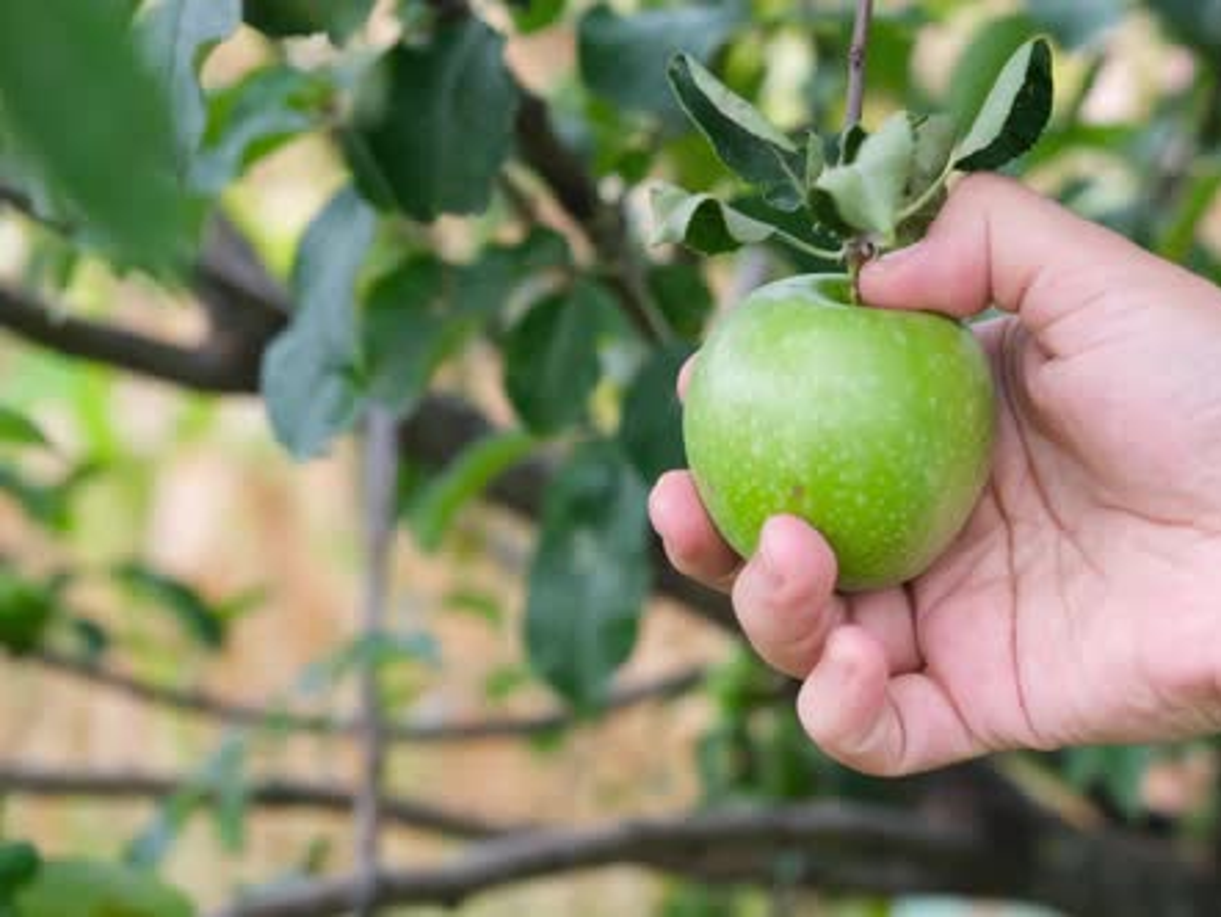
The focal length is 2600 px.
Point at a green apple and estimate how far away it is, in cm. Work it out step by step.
Position in the image: (841, 426)
Edge pixels: (697, 357), (979, 493)
Size in pixels = sqrt((979 - 697)^2 + (493 - 357)^2) = 313 px
Actual size ≈ 6.9 cm
Distance = focal length * actual size / size in pixels = 2600 * 6.9 / 313 = 57.3 cm
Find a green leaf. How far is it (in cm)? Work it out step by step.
Position in the image: (321, 332)
Edge pixels: (296, 457), (346, 189)
Size in pixels = sqrt((346 - 296)^2 + (457 - 189)^2) = 273 px
Actual size ≈ 7.2 cm
Distance = focal length * actual size / size in pixels = 2600 * 7.2 / 273 = 68.6 cm
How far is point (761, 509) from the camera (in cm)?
57.7
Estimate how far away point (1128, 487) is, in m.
0.633
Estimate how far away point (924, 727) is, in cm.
64.1
